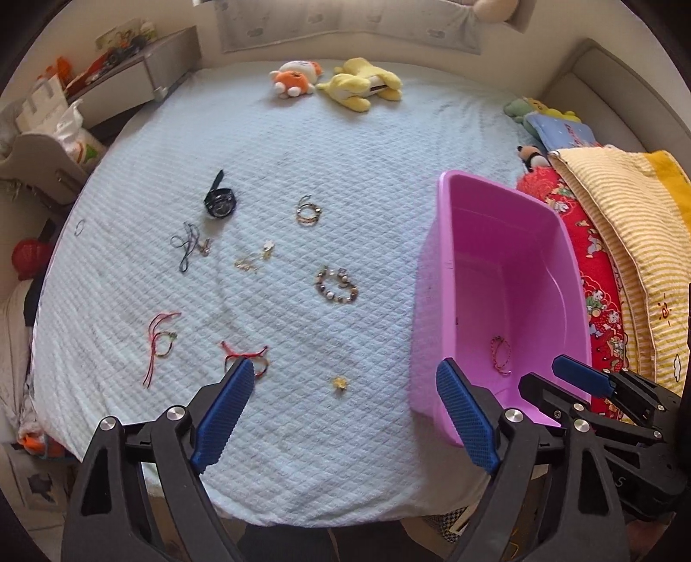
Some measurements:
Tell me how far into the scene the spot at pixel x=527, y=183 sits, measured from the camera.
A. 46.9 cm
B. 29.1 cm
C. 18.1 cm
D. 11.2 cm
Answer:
A
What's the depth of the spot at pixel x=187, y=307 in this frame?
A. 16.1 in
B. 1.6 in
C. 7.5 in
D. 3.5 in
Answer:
A
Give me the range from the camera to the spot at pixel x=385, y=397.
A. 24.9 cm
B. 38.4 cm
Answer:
B
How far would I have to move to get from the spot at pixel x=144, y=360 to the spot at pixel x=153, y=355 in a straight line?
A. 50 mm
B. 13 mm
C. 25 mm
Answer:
C
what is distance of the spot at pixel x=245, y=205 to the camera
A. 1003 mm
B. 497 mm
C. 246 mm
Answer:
B
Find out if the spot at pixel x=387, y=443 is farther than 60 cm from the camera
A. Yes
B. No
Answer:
B
